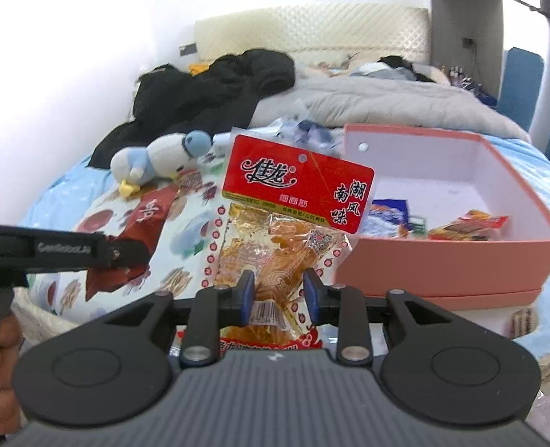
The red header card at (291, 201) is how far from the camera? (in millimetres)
Estimated at 153 mm.
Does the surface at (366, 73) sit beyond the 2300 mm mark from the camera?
no
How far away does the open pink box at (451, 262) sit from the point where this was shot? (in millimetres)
Looks like 225 mm.
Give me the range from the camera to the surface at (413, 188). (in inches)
About 19.3 in from the camera.
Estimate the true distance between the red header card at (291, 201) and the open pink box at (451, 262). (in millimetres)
Approximately 188 mm.
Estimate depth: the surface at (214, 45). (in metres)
Estimated at 1.723 m.
